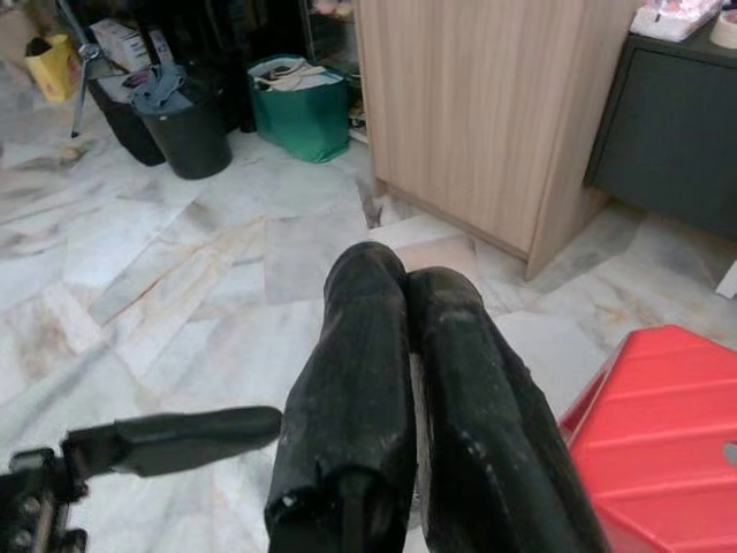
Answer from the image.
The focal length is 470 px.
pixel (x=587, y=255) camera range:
127.1 centimetres.
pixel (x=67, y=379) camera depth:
116.7 centimetres.
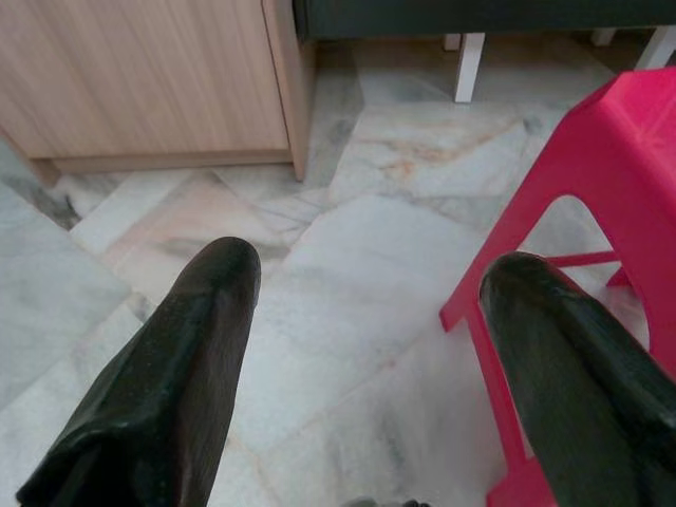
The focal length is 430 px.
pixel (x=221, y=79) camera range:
71.5 centimetres.
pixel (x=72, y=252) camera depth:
83.8 centimetres.
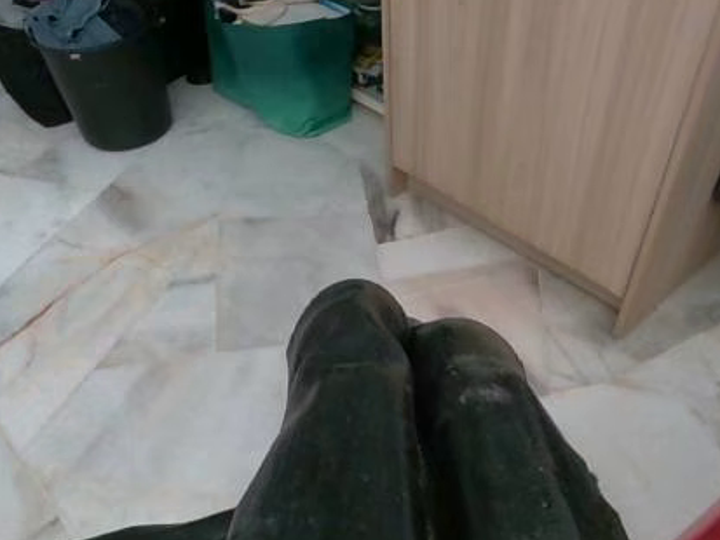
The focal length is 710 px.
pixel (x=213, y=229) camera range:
149.3 centimetres.
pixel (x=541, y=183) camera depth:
117.5 centimetres.
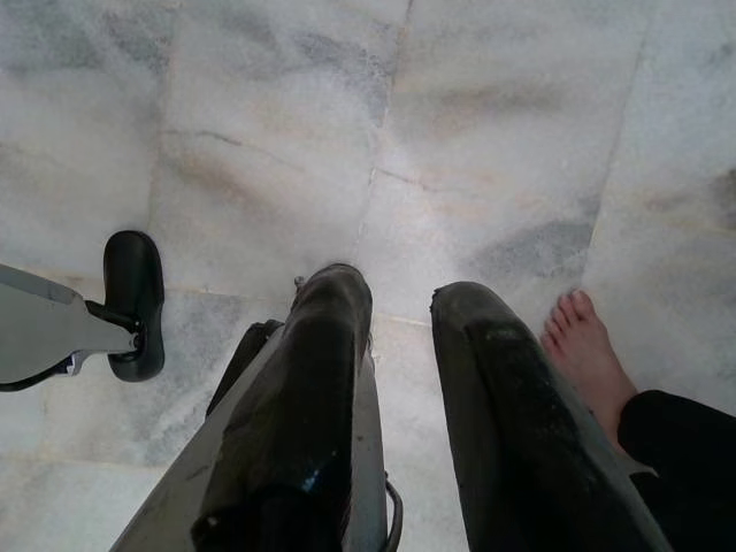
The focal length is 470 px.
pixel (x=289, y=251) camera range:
62.8 centimetres.
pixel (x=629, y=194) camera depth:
64.7 centimetres.
